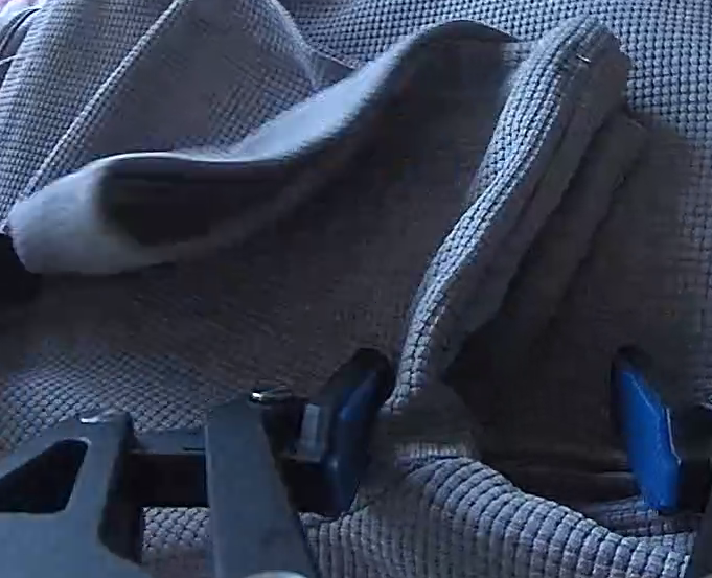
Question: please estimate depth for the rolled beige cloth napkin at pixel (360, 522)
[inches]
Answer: I can't find the rolled beige cloth napkin in this picture.

Question: Check whether the camera can see a grey waffle-knit garment.
Answer: yes

